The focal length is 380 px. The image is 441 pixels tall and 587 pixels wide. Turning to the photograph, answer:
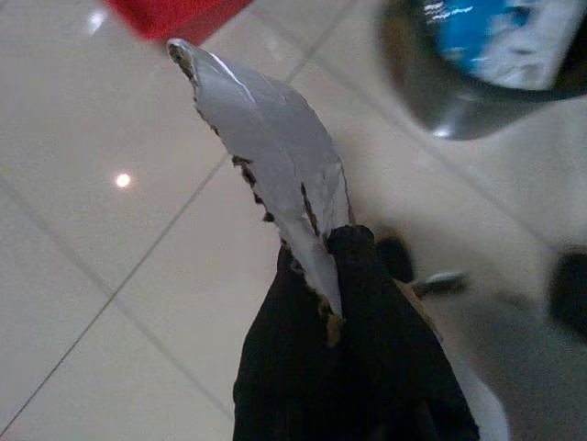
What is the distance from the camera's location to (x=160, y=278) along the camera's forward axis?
65.7 cm

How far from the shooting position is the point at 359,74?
0.591m

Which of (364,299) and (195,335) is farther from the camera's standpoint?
(195,335)

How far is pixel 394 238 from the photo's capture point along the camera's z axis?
23.13 inches

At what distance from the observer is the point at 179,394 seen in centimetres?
64.8

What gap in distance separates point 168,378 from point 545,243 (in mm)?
647

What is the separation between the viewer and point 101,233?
2.225ft

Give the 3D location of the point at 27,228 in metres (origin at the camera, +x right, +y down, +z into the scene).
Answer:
(-0.512, 0.015, 0.704)

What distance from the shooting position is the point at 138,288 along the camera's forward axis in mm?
664

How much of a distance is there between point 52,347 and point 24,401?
0.126 m

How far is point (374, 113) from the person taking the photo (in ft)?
1.935

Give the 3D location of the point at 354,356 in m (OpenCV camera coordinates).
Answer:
(0.009, 0.022, 0.060)

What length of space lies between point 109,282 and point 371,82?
0.568 m

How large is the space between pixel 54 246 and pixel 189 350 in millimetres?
322

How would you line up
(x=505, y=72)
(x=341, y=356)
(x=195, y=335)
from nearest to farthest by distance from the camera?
1. (x=341, y=356)
2. (x=505, y=72)
3. (x=195, y=335)

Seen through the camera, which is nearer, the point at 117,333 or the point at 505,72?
the point at 505,72

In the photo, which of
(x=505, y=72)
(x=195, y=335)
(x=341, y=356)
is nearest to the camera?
(x=341, y=356)

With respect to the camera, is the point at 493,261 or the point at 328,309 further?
the point at 493,261

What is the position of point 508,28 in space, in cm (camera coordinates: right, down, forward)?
(25.8, -23.4, 45.4)

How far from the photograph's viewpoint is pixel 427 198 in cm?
58.0

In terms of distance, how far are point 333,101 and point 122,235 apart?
17.23 inches

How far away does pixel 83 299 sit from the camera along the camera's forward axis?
0.681 meters

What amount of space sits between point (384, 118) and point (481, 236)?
0.233 meters
